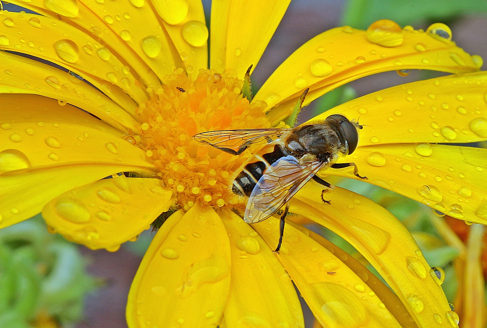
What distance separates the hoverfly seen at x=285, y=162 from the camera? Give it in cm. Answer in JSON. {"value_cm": 6.5}
